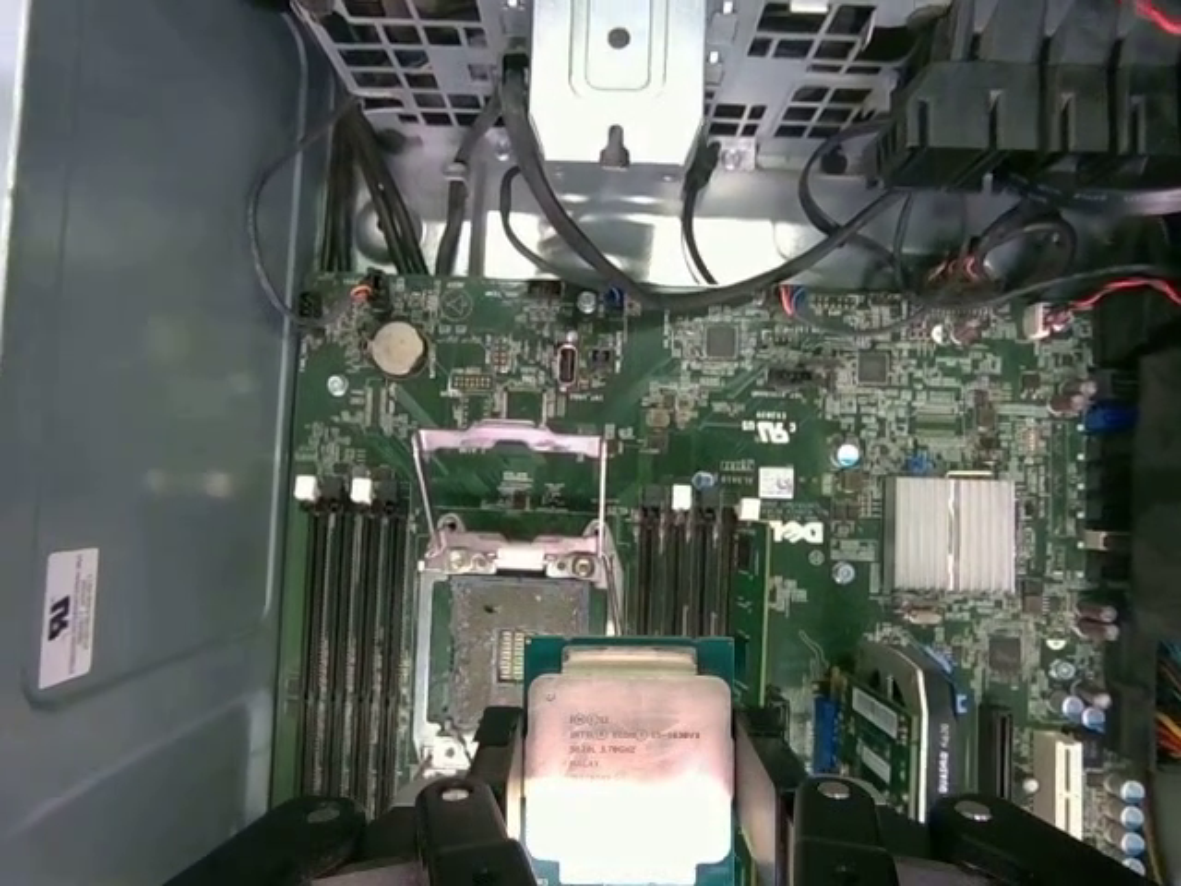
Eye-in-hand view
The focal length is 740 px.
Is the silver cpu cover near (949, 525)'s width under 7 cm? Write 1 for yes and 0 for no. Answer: 1
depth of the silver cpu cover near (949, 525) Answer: 26.2 cm
